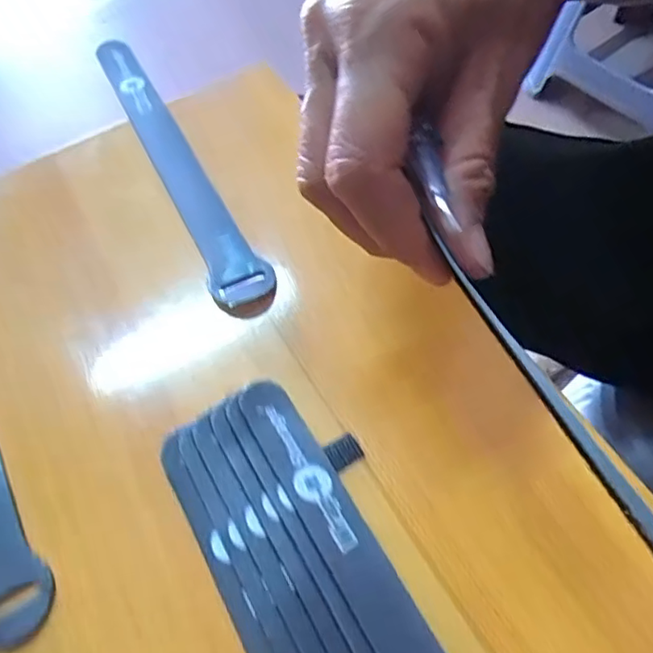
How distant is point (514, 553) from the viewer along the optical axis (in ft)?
0.627

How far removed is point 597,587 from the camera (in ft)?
0.600

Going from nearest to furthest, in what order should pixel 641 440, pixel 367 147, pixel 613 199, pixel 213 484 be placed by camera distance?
pixel 367 147, pixel 213 484, pixel 613 199, pixel 641 440

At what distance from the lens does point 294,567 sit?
0.618 feet

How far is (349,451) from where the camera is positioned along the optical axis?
21.2 centimetres

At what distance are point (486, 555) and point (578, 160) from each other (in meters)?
0.259

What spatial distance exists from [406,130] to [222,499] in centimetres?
13.0

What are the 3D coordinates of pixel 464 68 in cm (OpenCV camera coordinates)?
(3.9, -7.3, 17.0)

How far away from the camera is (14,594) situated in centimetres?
19.4

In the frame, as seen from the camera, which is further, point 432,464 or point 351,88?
point 432,464

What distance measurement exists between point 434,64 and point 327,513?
14.0 cm

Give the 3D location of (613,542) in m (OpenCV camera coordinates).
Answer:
(0.090, 0.068, 0.189)

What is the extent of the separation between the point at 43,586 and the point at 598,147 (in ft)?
1.166

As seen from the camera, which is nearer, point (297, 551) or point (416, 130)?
point (416, 130)

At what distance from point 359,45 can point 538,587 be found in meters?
0.167

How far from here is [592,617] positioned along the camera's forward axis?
0.179m

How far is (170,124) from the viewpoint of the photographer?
30.5cm

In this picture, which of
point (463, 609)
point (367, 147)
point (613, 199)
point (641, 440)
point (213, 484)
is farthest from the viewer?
point (641, 440)

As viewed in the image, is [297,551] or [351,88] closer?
[351,88]

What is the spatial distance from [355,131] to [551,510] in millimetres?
135

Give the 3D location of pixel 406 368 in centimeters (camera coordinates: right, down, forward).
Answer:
(3.1, 1.6, 22.9)

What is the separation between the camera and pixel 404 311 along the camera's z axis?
0.243m

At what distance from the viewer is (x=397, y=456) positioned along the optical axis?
0.688ft
